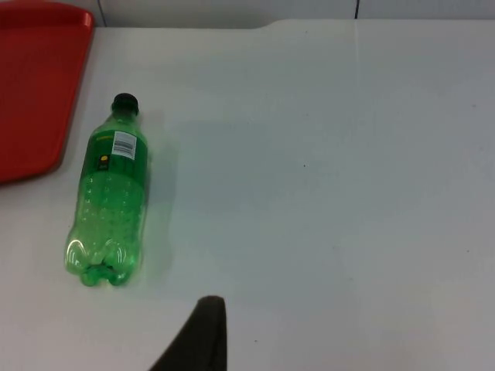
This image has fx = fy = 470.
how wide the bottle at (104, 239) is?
6.1cm or so.

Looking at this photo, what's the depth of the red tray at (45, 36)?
Around 72.3cm.

